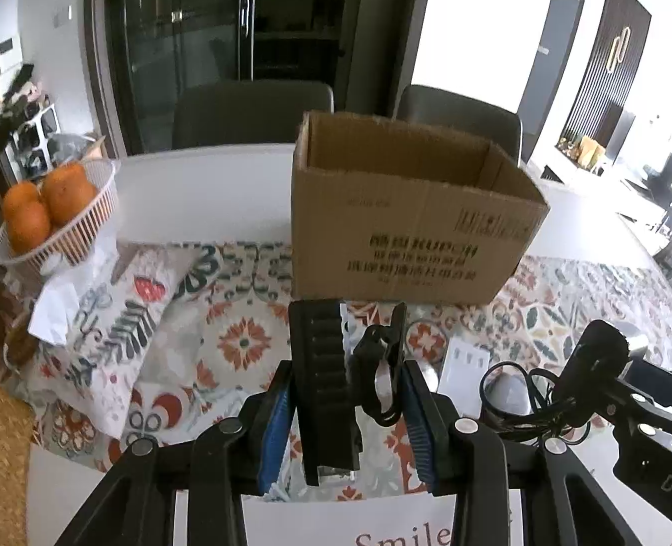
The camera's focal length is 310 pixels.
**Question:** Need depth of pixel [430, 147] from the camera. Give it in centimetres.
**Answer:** 33.8 cm

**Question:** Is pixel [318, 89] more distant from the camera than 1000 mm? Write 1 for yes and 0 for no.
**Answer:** 0

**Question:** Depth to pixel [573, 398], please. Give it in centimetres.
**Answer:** 10.5 cm

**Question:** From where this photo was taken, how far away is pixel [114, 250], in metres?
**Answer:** 0.260 m

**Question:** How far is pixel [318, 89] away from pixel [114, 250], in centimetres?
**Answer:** 51.2 cm

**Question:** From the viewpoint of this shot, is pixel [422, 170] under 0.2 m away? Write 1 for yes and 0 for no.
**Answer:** 0

